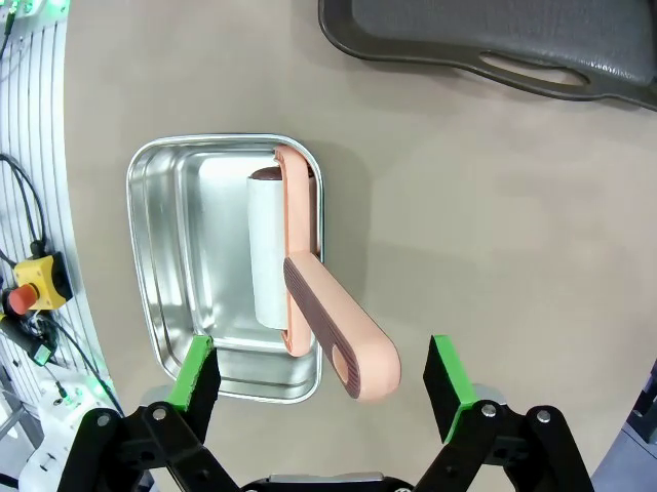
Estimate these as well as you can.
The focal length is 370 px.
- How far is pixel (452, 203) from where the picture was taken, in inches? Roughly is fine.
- 10 in.
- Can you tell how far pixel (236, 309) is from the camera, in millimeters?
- 298 mm.
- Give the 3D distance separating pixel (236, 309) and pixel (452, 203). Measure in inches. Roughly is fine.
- 7 in.
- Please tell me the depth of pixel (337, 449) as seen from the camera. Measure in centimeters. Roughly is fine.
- 34 cm.
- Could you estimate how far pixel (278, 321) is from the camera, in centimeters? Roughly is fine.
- 24 cm.
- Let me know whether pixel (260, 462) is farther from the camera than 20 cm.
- Yes.
